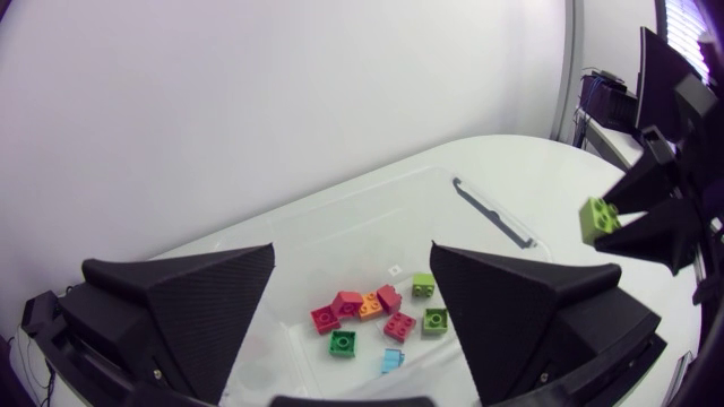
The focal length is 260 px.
- Say which is nearer to the lens: point 273,111 or point 308,383.
- Point 308,383
- Say which is nearer to the lens: point 544,39 or point 191,244.
- Point 191,244
- Say which is nearer to the lens: point 273,330 or point 270,102.
- Point 273,330
- How far does the camera sit from point 275,204 (cm)?
- About 55.9 cm
- what is distance between point 273,111 and point 270,102
Report lengths in cm.
- About 1.9 cm
